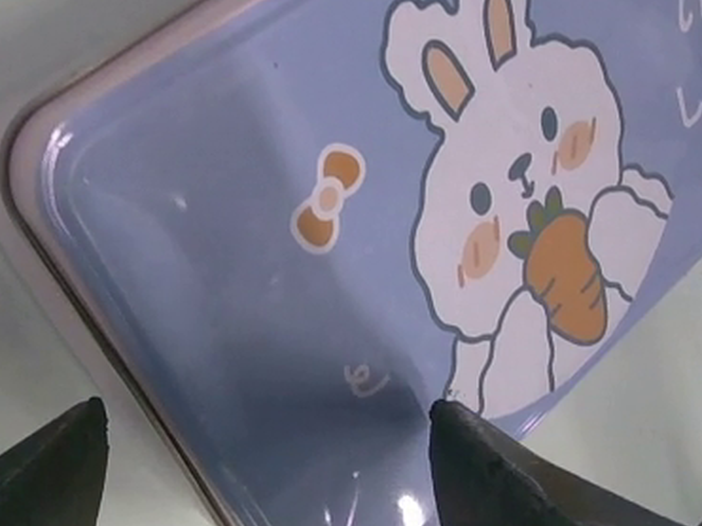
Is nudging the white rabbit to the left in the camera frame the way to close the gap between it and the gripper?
yes
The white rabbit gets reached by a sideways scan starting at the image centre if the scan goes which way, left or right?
right
